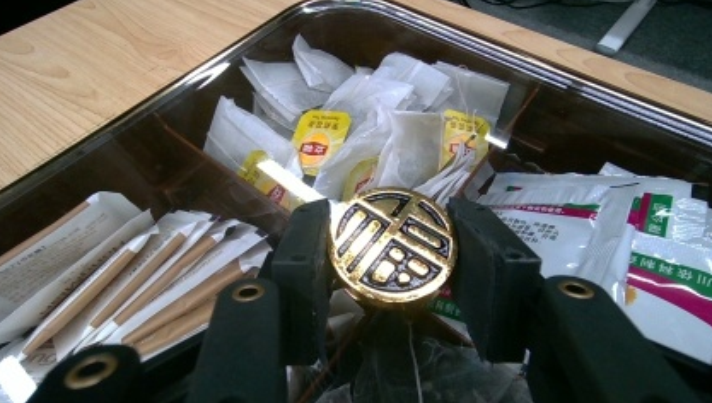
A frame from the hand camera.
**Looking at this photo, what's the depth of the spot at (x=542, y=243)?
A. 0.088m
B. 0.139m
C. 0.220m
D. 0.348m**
B

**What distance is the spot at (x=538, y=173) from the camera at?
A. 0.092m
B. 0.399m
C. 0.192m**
C

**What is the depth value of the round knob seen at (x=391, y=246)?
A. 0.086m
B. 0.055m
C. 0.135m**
A

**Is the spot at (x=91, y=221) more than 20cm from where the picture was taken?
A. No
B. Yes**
A

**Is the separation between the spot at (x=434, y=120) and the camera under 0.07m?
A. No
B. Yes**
A

